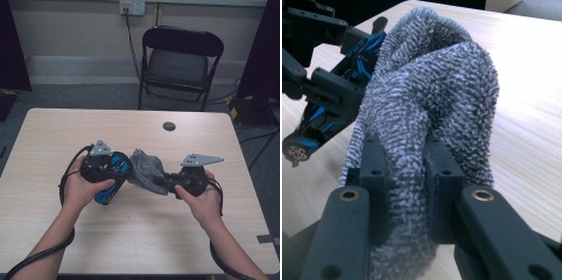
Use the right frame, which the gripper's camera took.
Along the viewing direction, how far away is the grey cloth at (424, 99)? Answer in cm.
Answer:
About 10.3 cm.
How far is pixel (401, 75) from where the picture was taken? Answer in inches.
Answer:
About 4.1 in.
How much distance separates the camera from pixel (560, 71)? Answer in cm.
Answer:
About 33.9 cm.
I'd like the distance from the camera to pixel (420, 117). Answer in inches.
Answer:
About 3.9 in.
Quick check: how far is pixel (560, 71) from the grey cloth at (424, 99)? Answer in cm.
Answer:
About 29.6 cm.
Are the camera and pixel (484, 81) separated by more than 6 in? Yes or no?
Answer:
No.
